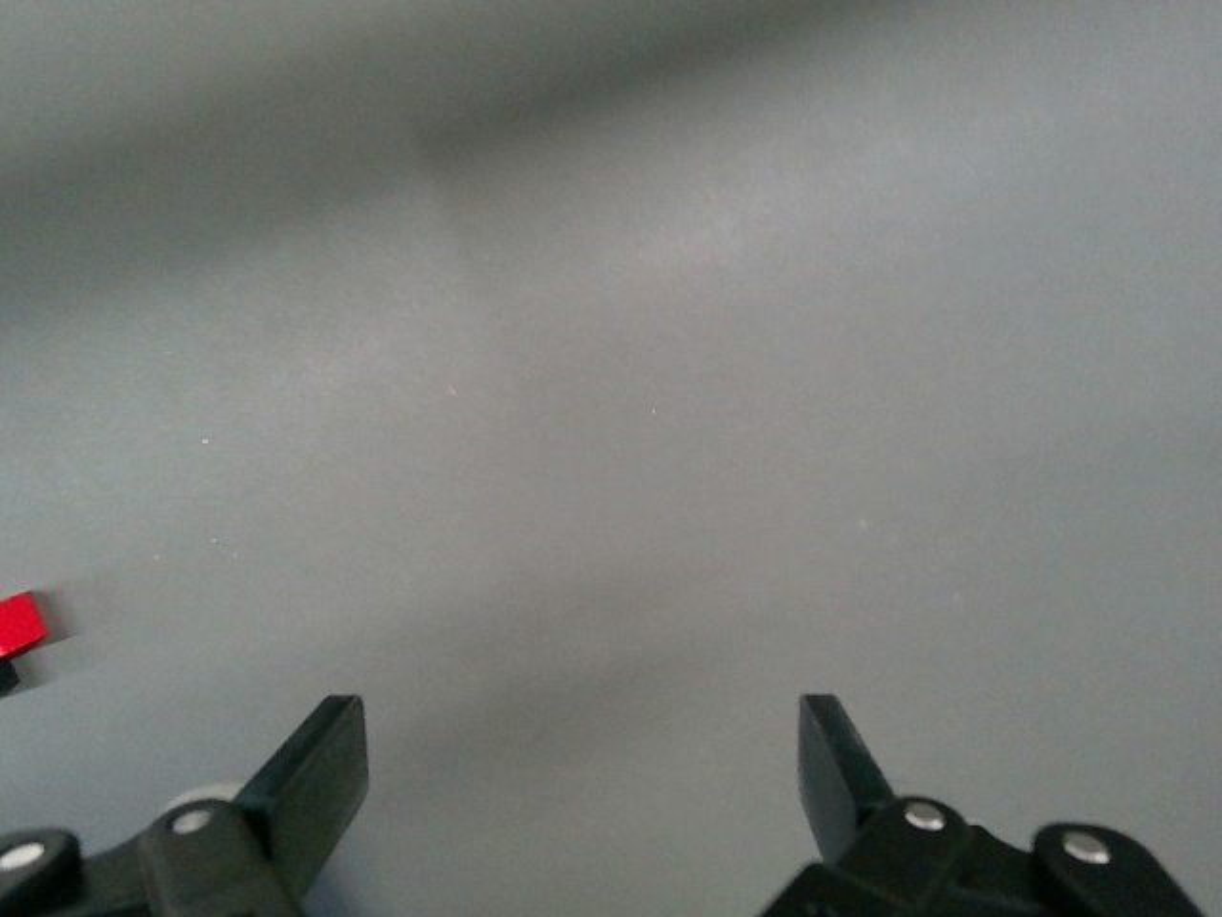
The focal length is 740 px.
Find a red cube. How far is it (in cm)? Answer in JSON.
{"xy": [23, 629], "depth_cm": 52.1}
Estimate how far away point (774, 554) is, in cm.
51.2
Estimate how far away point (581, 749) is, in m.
0.535
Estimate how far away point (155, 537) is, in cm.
52.0
